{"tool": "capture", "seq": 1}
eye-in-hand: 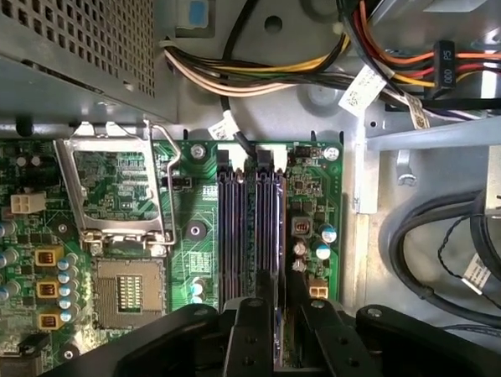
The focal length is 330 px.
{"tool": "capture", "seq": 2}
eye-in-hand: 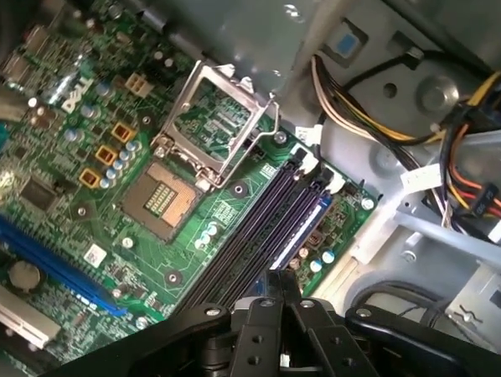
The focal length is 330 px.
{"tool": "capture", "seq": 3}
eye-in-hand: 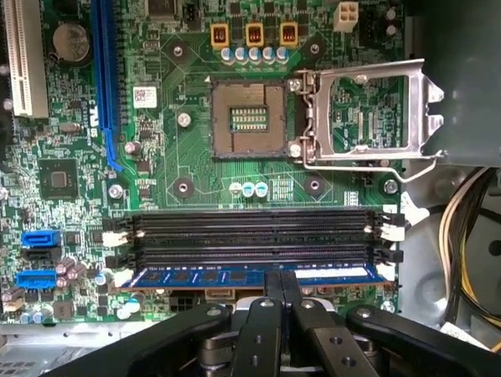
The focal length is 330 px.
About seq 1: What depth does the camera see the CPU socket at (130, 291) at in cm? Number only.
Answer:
18.8
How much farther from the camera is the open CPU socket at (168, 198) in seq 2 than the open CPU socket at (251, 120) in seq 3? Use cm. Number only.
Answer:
3.5
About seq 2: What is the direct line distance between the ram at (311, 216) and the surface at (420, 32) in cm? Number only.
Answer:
14.4
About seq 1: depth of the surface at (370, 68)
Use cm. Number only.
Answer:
14.5
